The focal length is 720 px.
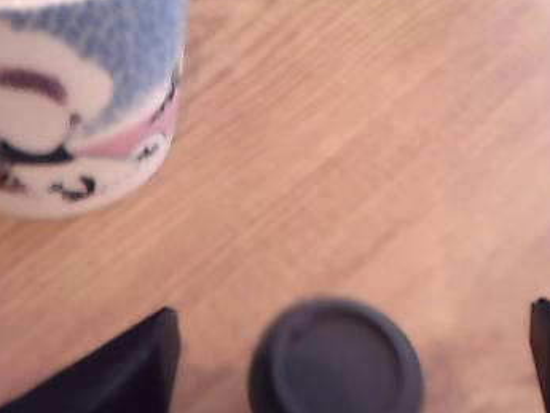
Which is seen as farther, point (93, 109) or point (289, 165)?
point (289, 165)

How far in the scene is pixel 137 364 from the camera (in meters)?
0.114

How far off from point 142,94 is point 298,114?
88 millimetres

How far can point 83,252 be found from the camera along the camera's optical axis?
0.232 m

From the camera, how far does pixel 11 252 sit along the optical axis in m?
0.230

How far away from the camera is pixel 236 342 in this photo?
0.219 m

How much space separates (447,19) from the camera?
1.068ft

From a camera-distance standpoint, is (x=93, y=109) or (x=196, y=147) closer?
(x=93, y=109)

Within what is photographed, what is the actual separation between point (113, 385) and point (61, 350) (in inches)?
4.46

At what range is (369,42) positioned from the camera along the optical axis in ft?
1.017

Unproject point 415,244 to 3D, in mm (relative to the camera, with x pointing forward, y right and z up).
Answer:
(246, 48, -13)

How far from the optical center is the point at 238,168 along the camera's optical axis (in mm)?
259

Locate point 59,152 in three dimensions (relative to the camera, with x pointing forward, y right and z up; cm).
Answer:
(20.6, -6.0, 1.5)

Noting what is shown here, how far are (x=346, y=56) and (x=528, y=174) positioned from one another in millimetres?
90

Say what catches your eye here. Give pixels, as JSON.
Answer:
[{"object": "capsule", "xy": [335, 386]}]

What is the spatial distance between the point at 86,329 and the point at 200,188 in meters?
0.061

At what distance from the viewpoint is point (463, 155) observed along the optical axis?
27.4 centimetres
